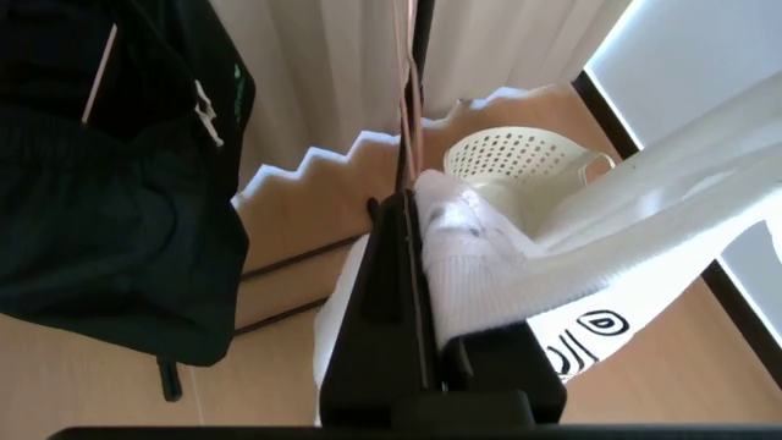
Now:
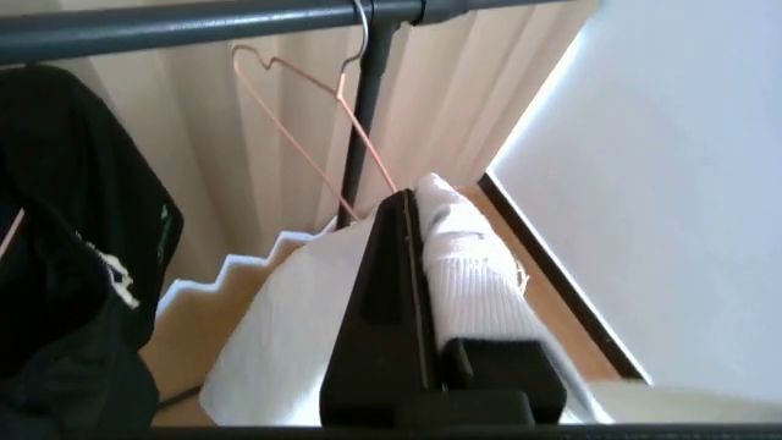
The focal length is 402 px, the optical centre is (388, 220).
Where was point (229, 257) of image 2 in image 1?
[310, 149]
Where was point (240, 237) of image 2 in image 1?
[321, 131]
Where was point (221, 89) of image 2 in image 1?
out of view
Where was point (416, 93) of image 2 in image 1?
out of view
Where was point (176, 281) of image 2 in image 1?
[263, 166]
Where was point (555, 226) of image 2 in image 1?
[661, 131]
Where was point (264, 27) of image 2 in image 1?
out of view
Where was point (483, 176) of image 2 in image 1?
[579, 75]
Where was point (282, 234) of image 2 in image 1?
[362, 133]
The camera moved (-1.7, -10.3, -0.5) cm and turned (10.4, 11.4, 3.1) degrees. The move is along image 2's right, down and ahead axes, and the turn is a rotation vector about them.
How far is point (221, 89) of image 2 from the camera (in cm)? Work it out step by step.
Match in image 1: out of view, so can't triangulate
Estimated depth ≈ 77.7 cm
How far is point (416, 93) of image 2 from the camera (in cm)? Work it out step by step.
Match in image 1: out of view, so can't triangulate
Estimated depth ≈ 106.5 cm
